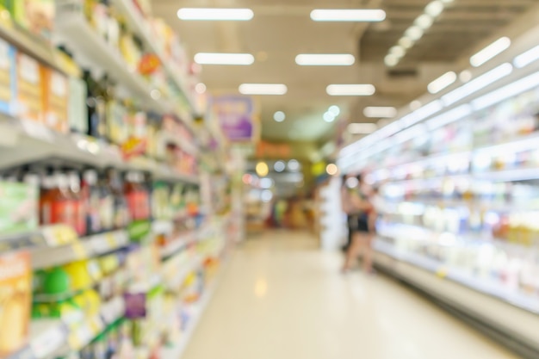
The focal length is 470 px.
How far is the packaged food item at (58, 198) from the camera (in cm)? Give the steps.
Opposite edges: (56, 171), (56, 223)
Physical size ≈ 17.2 cm
Apparent size = 223 − 171 = 52 px
Distance = focal length × physical size ÷ apparent size = 470 × 17.2 ÷ 52 = 155.5 cm
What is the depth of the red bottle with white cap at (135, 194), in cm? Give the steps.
Opposite edges: (135, 170), (139, 219)
Physical size ≈ 26.0 cm
Apparent size = √((139 − 135)² + (219 − 170)²) = 49 px
Distance = focal length × physical size ÷ apparent size = 470 × 26.0 ÷ 49 = 249.4 cm
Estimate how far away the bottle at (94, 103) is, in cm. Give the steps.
Opposite edges: (89, 71), (93, 136)
Physical size ≈ 26.4 cm
Apparent size = √((93 − 89)² + (136 − 71)²) = 65 px
Distance = focal length × physical size ÷ apparent size = 470 × 26.4 ÷ 65 = 190.9 cm
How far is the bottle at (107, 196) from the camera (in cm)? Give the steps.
Opposite edges: (107, 169), (107, 230)
Physical size ≈ 25.1 cm
Apparent size = 230 − 169 = 61 px
Distance = focal length × physical size ÷ apparent size = 470 × 25.1 ÷ 61 = 193.4 cm
